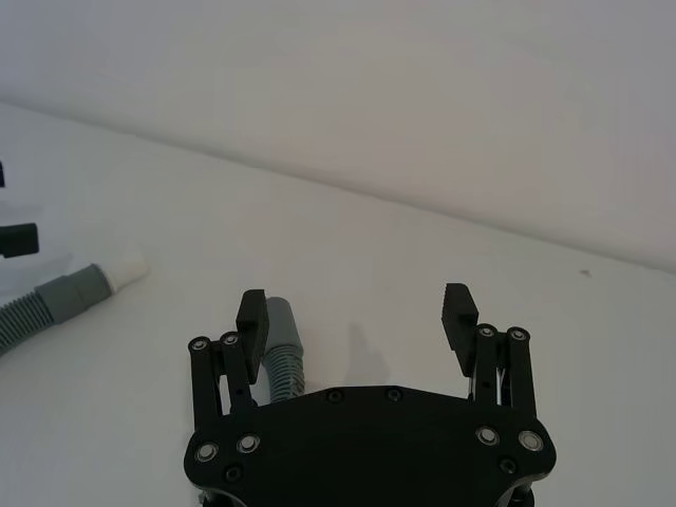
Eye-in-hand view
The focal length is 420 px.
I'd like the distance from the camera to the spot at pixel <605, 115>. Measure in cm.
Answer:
33.5
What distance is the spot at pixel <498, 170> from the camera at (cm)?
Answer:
39.1
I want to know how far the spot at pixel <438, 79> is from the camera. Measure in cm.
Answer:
34.9
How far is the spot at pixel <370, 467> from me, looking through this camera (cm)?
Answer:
9.5
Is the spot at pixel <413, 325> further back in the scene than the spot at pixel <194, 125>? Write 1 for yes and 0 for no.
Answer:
0
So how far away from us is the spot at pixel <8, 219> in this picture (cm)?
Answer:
33.3
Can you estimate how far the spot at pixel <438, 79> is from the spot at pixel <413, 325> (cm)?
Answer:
20.6
